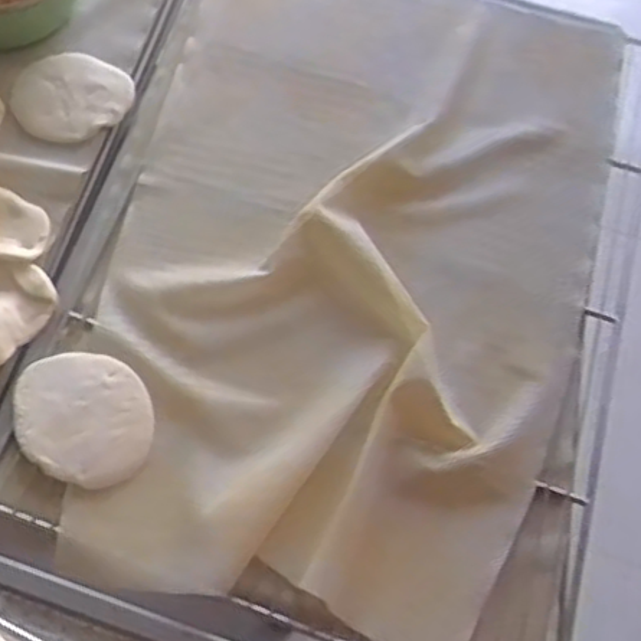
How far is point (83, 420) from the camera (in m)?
0.615
